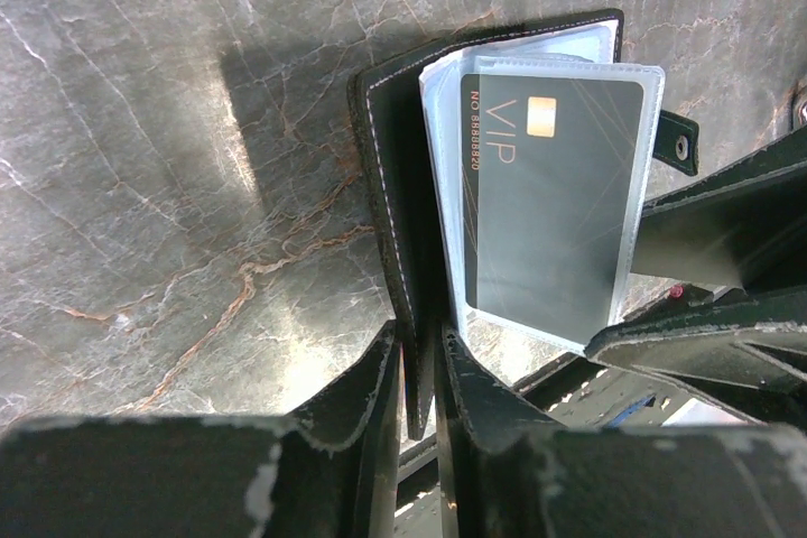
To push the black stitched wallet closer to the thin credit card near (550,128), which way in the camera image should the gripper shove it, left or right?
right
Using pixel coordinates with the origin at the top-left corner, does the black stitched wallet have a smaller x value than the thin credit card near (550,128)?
yes
